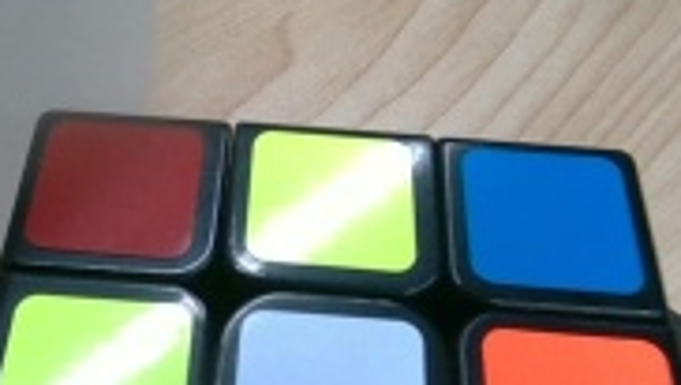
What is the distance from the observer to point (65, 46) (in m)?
0.113

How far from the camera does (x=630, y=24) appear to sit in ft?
0.736

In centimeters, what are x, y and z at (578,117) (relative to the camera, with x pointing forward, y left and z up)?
(19.9, -5.3, 1.6)

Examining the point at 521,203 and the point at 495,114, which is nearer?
the point at 521,203

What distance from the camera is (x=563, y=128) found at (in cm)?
19.6

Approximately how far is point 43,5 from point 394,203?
0.055 meters

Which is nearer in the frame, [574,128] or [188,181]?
[188,181]

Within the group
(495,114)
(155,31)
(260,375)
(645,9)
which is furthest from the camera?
(645,9)

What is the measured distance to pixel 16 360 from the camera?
6.9 cm

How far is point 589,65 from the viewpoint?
0.694ft

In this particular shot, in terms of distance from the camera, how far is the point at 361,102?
191mm

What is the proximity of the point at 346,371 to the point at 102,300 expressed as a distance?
0.024 meters

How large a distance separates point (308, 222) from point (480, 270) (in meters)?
0.017

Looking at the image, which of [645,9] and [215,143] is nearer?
[215,143]

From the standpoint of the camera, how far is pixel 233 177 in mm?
85

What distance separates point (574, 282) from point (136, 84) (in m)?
0.083

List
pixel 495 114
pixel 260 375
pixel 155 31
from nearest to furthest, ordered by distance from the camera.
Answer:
pixel 260 375 < pixel 155 31 < pixel 495 114

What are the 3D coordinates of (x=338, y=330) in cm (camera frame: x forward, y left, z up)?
(7.5, 0.0, -1.3)

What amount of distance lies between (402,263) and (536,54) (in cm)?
14.2

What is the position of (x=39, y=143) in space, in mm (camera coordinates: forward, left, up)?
(85, 33, 5)

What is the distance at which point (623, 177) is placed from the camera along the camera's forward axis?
0.295ft

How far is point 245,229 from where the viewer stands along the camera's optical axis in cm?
8.1
